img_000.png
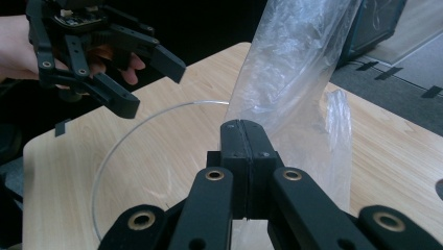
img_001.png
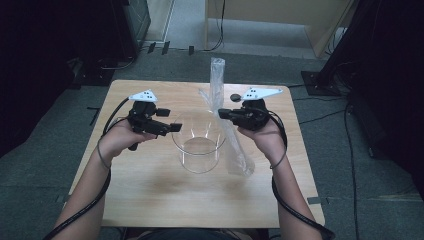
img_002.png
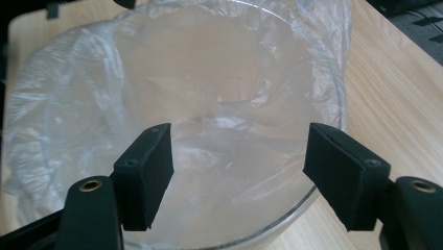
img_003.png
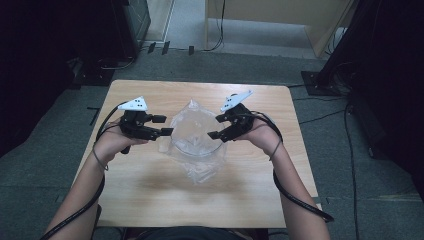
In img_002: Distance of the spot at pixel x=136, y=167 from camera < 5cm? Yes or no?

No.

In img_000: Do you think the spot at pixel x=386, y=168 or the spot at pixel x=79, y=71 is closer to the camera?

The nearer one is the spot at pixel x=79, y=71.

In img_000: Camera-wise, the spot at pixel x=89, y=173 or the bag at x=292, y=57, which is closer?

The bag at x=292, y=57, by the look of it.

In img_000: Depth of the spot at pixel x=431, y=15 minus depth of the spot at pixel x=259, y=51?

Approximately 170.9cm.

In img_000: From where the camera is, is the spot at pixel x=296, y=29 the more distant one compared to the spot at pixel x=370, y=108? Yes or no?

No.

